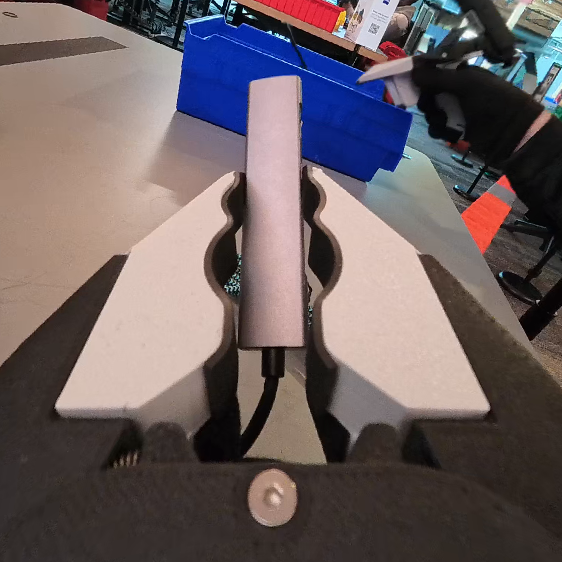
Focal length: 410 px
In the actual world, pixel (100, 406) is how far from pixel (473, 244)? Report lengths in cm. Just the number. 49.6
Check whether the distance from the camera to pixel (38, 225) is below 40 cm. yes
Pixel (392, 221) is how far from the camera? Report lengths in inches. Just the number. 17.9
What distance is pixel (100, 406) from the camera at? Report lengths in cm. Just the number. 6.7
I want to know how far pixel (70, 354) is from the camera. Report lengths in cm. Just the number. 7.4
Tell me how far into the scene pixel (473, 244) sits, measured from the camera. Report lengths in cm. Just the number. 48.5
